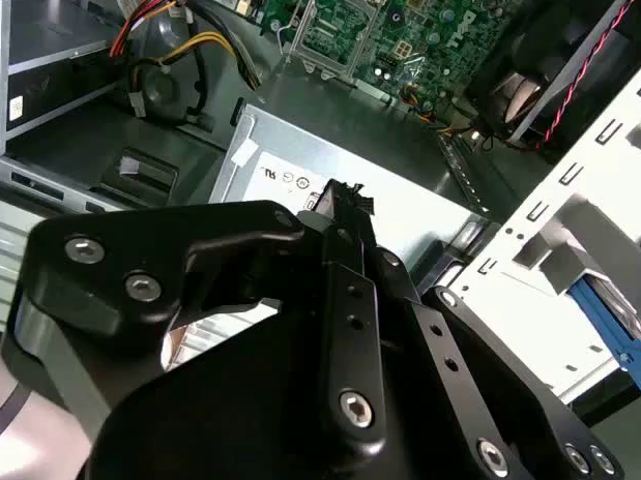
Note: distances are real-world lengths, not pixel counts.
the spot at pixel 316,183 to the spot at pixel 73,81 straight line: 6.8 in
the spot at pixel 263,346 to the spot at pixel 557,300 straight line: 18.0 in
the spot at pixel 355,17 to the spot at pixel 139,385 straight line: 11.6 in
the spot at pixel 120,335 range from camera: 2.6 in
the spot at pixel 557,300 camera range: 17.5 in
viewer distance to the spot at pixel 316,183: 8.3 in
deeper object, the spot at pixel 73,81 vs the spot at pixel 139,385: the spot at pixel 73,81
